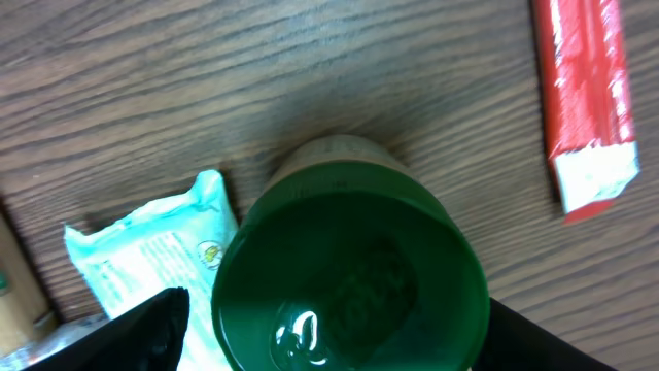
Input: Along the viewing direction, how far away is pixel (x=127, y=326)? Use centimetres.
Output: 6.9 cm
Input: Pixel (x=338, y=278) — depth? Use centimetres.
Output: 7.6 cm
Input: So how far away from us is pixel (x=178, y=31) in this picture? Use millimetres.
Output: 140 mm
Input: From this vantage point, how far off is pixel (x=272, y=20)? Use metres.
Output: 0.139 m
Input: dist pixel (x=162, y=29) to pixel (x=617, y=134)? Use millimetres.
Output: 194 mm
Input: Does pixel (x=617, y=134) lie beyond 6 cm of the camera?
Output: Yes
